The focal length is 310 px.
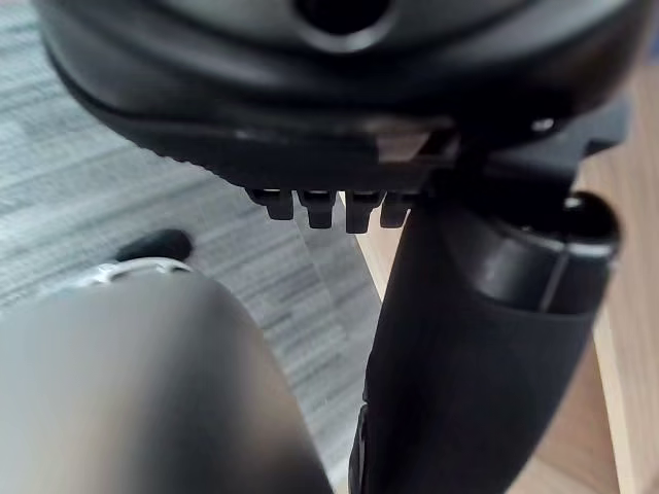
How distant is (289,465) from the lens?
109 millimetres

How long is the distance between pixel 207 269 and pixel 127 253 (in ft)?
0.403

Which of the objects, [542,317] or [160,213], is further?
[160,213]

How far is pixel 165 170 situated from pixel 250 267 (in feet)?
0.709

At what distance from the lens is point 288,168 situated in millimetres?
56

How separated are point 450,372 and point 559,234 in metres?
0.026

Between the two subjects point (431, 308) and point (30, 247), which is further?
point (30, 247)

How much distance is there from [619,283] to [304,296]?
0.492 metres

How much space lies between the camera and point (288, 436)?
0.422 feet

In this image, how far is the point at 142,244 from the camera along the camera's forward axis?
51.0cm

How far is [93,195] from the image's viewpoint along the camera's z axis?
0.478 m

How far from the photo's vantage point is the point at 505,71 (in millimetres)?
40

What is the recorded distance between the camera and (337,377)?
684 mm

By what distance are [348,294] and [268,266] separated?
190mm

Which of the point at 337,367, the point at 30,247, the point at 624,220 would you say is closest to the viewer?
the point at 624,220

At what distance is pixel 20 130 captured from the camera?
43.5 cm

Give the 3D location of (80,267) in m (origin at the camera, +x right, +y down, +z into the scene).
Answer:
(-0.407, 0.002, 0.479)

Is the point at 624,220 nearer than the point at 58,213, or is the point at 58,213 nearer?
the point at 624,220

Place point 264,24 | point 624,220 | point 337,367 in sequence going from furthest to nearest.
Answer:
point 337,367
point 624,220
point 264,24

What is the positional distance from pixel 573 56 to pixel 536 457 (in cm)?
70.1

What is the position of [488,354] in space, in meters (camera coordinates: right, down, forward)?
(0.022, 0.014, 0.047)

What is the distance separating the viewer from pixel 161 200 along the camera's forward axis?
1.694 ft

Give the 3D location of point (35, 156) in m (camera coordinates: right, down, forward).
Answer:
(-0.451, -0.161, 0.445)
